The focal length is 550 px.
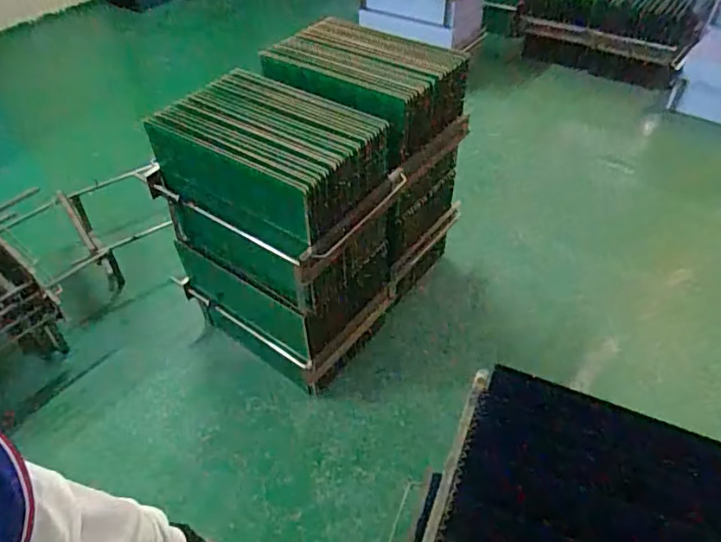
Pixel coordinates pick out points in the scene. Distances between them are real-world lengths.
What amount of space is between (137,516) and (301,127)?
1027mm

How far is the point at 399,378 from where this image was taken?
1798 millimetres

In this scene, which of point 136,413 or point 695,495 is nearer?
point 695,495

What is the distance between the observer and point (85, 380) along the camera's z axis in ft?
5.858

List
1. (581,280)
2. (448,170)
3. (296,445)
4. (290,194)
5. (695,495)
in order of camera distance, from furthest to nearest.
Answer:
(581,280)
(448,170)
(296,445)
(290,194)
(695,495)

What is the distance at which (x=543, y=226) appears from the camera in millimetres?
2394

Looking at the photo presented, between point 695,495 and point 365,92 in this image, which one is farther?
point 365,92

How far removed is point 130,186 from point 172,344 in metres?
0.777

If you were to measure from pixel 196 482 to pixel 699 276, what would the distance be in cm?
198.0

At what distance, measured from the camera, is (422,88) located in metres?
1.522

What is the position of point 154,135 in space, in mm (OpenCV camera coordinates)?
(-525, -346, 1365)

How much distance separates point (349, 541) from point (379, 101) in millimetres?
1159

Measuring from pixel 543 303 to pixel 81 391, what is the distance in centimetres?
163.5

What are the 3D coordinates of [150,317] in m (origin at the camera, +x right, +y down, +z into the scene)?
(-0.741, 0.164, 1.921)

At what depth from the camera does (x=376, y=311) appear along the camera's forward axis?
1.722 m

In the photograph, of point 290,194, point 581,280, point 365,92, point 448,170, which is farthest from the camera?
point 581,280

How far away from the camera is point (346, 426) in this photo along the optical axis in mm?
1698

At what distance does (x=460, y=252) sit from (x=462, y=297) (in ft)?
0.819

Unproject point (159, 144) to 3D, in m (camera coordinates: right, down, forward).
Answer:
(-0.511, -0.321, 1.365)

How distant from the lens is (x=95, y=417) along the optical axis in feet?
5.555

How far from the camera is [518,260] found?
7.430 ft

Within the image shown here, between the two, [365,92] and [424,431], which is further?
[424,431]

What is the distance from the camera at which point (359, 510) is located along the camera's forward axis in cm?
152.2
